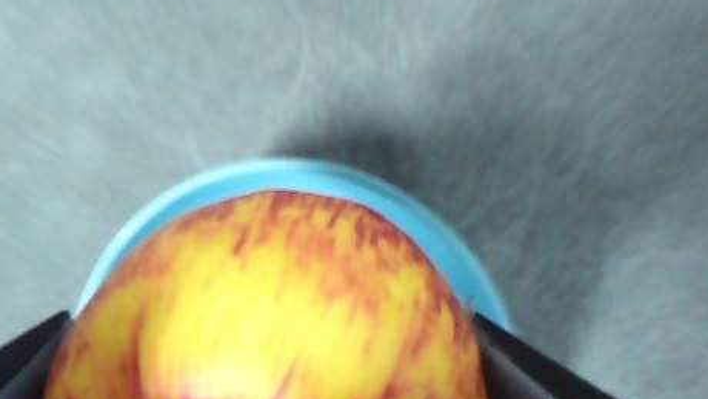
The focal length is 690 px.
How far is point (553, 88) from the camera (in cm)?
22.2
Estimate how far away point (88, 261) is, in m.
0.258
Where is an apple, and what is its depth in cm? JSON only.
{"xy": [274, 355], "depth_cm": 9.0}
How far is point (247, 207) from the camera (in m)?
0.110
